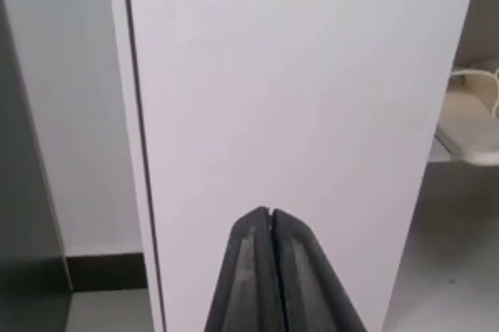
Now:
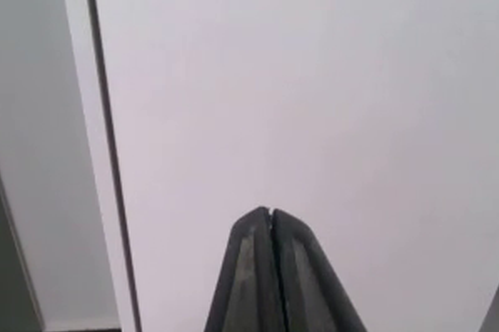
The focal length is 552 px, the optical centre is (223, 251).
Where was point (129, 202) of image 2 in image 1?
[145, 91]
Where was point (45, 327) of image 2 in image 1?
[66, 252]
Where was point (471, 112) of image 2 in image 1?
[390, 20]
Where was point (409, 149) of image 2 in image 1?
[348, 49]
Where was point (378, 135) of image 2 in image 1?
[324, 38]
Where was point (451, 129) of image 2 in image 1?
[377, 34]
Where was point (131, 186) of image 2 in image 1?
[146, 77]
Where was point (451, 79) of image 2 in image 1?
out of view
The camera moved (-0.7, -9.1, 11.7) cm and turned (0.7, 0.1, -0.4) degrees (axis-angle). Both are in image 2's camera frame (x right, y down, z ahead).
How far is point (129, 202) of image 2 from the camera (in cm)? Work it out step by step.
Same point in image 1: (145, 91)
Lens distortion: small
Corrected for the turn = (145, 91) rotated by (-0.7, -0.1, 0.4) degrees = (145, 98)
Disparity in y = 98 - 202 = -104 px
Pixels from centre = 98 - 251 = -153 px
Depth = (focal length * move down - pixels from centre * move ahead) / disparity = (552 * (-9.1) - (-153) * 11.7) / (-104) = (-5023.2 - (-1790.1)) / (-104) = -3233.1 / (-104) = 31.1 cm
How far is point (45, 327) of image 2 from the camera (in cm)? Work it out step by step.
Same point in image 1: (66, 252)
Lens distortion: small
Corrected for the turn = (66, 252) rotated by (-0.7, -0.1, 0.4) degrees = (65, 258)
Disparity in y = 258 - 327 = -69 px
Pixels from centre = 258 - 251 = 7 px
Depth = (focal length * move down - pixels from centre * move ahead) / disparity = (552 * (-9.1) - 7 * 11.7) / (-69) = (-5023.2 - 81.9) / (-69) = -5105.1 / (-69) = 74.0 cm
